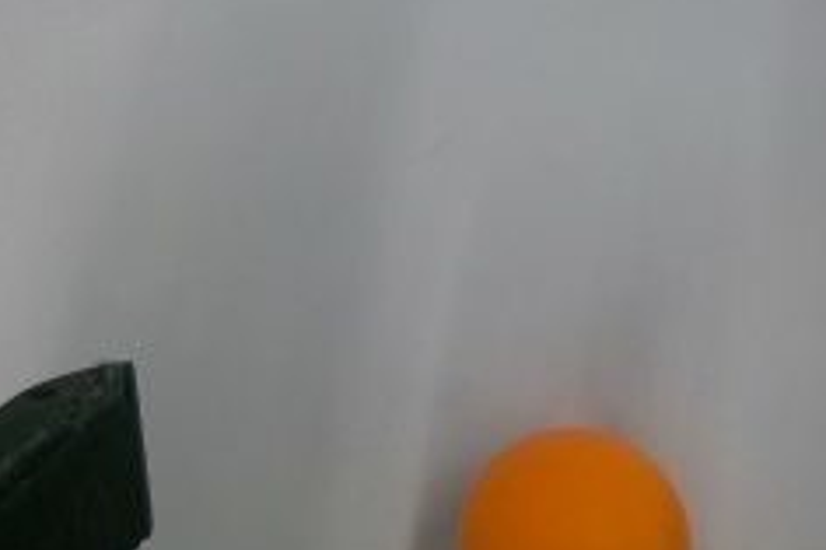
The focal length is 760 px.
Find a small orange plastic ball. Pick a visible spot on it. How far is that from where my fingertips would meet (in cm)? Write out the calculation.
Where the fingertips would meet: at (512, 390), depth ~ 11.4 cm
Small orange plastic ball: at (572, 544), depth ~ 11.9 cm
Ahead = object depth - fingertip depth = 11.9 - 11.4 = 0.5 cm
Right of the fingertips ~ 1.0 cm
Down from the fingertips ~ 2.4 cm
Straight-line distance = sqrt(ahead**2 + right**2 + down**2) = sqrt(0.5**2 + 1.0**2 + 2.4**2) = 2.6 cm
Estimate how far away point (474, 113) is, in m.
0.175
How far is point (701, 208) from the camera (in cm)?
16.3
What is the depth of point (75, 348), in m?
0.179
